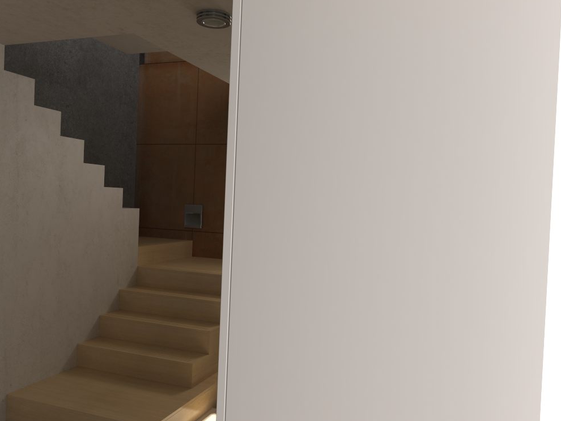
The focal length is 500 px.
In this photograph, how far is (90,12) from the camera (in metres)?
2.60

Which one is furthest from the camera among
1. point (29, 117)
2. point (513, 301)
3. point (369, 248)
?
point (29, 117)

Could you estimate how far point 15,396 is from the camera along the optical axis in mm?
3364

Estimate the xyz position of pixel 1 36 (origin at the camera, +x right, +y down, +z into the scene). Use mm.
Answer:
(-1705, -1065, 3068)

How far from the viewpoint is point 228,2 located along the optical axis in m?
2.39

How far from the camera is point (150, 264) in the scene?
4.85 meters

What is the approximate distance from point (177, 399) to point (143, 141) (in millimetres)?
3328

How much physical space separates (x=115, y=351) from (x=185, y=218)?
2.04m

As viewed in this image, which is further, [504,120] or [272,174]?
[272,174]

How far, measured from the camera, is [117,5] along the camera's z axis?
8.18 feet

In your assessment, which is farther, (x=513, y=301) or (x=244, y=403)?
(x=244, y=403)

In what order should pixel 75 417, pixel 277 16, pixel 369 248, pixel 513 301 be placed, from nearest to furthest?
pixel 513 301
pixel 369 248
pixel 277 16
pixel 75 417

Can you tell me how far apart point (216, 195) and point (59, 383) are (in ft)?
8.30

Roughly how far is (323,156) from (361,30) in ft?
0.80

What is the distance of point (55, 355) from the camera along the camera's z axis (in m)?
3.78

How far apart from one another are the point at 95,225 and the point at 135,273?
2.40ft

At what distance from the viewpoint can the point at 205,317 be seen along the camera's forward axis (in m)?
4.16

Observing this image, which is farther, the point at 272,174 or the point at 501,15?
the point at 272,174

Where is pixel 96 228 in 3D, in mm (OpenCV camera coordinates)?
(-1520, 145, 4146)

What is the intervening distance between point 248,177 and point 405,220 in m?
0.32

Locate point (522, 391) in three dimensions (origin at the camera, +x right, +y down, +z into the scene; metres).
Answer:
(0.41, 0.31, 0.85)

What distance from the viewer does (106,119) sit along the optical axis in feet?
17.7

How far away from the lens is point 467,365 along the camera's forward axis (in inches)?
34.5
